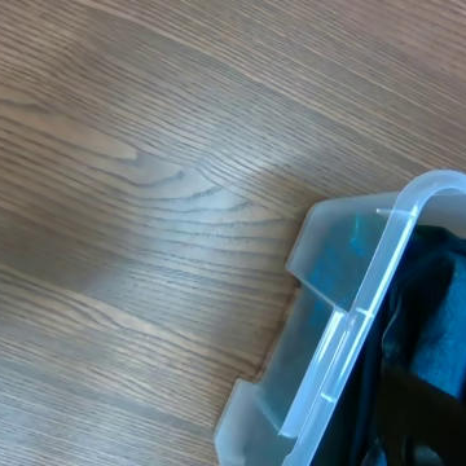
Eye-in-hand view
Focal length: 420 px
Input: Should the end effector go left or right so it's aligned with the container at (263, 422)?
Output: Right
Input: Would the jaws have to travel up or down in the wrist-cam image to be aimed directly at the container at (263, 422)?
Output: Down
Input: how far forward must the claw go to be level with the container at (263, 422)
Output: 150 millimeters
